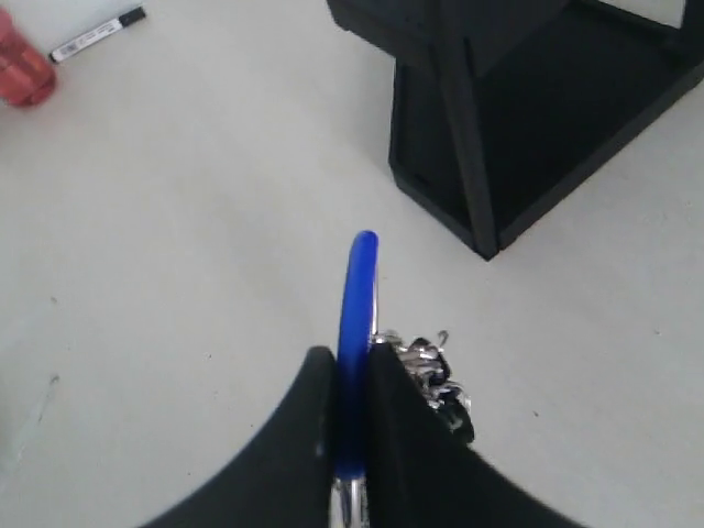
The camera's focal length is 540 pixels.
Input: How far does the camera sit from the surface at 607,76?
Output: 40.8 cm
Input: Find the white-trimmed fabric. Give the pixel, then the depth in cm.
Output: I can't tell, because I don't see any white-trimmed fabric.
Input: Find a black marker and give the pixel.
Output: 97,35
